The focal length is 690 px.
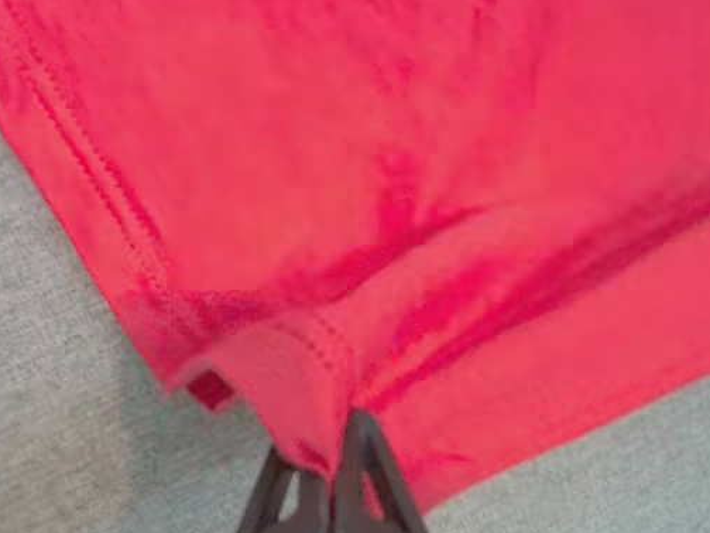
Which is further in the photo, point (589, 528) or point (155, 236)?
point (589, 528)

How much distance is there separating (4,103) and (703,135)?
7.45 inches

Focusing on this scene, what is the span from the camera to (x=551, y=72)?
0.200 metres

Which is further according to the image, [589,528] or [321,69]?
[589,528]

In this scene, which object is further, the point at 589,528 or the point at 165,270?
the point at 589,528

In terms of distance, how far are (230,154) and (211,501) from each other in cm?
8.7

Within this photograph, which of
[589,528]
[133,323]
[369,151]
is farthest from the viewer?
[589,528]

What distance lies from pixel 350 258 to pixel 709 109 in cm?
12.0

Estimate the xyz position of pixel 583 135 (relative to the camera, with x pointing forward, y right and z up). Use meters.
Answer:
(0.201, 0.064, 0.036)

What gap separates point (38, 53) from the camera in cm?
16.6

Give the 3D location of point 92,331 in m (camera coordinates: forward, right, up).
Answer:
(0.164, -0.063, -0.016)

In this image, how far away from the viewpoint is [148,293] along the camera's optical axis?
0.163 meters

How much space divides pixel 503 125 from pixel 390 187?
37 millimetres

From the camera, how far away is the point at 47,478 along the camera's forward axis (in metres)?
0.159

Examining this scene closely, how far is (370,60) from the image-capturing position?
186 millimetres

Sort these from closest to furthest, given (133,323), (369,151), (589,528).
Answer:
1. (133,323)
2. (369,151)
3. (589,528)

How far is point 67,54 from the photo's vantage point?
0.168 metres

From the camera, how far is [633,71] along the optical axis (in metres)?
0.207

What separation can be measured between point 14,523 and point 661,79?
0.696 ft

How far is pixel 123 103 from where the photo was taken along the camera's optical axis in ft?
0.556

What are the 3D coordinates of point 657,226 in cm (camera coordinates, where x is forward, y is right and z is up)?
(19.9, 8.6, 1.1)

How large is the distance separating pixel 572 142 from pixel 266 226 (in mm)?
90

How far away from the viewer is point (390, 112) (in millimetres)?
186
